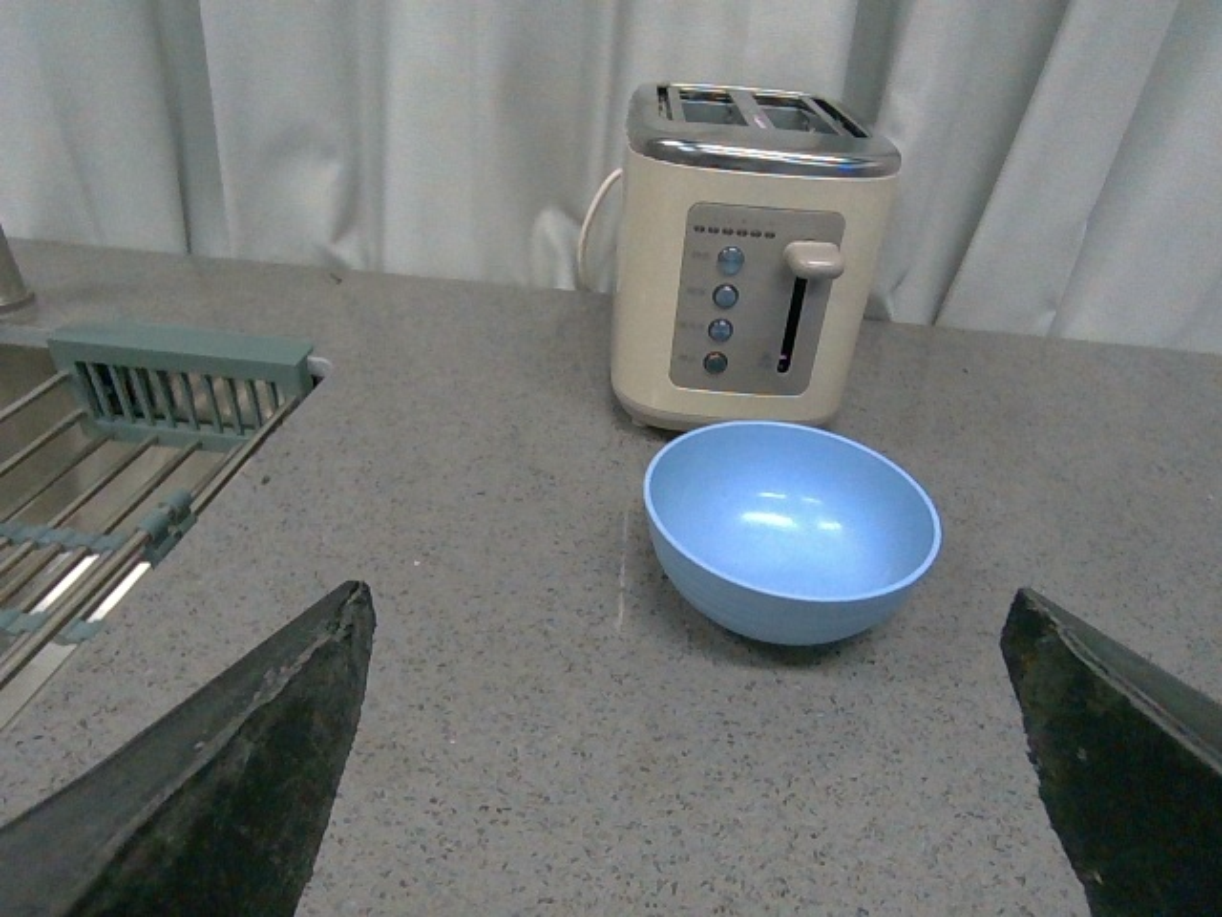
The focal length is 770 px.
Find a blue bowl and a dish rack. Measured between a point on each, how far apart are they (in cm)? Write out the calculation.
Blue bowl: at (791, 533), depth ≈ 41.3 cm
Dish rack: at (155, 411), depth ≈ 61.2 cm
Gap across the image ≈ 47.3 cm
Depth gap = 61.2 - 41.3 = 19.9 cm
Total distance = sqrt(gap across the image^2 + depth gap^2) = sqrt(47.3^2 + 19.9^2) = 51.3 cm
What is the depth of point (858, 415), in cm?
55.4
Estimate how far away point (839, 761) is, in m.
0.303
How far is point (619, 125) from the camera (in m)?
0.638
